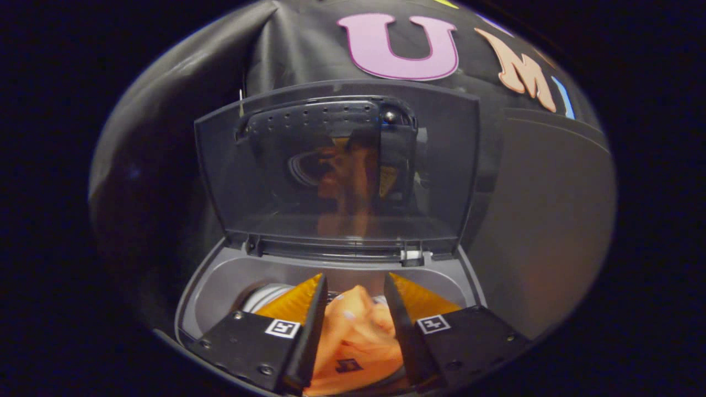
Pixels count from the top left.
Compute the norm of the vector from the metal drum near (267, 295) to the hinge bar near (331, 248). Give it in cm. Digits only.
12.5
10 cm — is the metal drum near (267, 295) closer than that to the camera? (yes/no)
no
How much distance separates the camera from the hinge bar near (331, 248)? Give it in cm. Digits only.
22.7
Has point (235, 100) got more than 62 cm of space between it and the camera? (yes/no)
no
